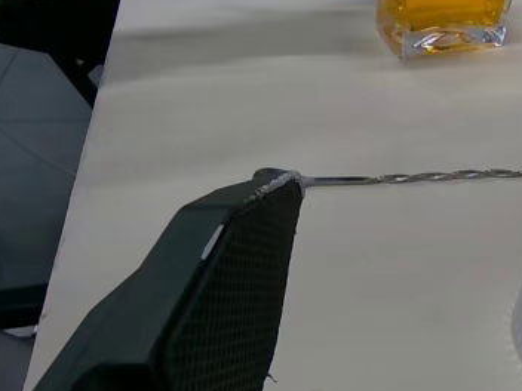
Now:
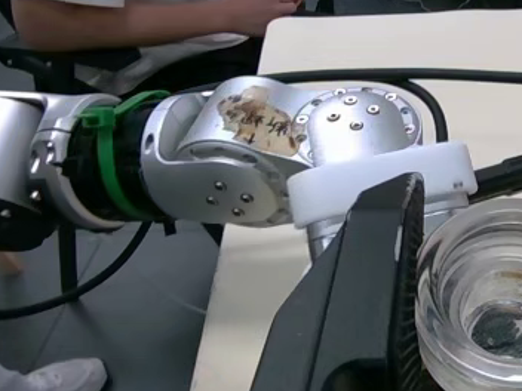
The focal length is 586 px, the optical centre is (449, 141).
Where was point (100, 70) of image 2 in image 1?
out of view
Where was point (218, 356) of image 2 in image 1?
[105, 128]
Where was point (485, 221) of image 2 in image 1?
moved
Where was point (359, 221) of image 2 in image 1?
on the gripper
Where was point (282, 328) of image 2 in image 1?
on the gripper
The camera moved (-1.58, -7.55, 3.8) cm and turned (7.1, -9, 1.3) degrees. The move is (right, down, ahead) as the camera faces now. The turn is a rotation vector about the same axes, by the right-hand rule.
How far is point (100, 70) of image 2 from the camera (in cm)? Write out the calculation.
Match in image 1: out of view, so can't triangulate
Depth ~ 91.3 cm
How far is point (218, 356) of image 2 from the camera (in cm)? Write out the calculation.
Match in image 1: (105, 128)
Lens distortion: too large to triangulate
Depth ~ 30.5 cm
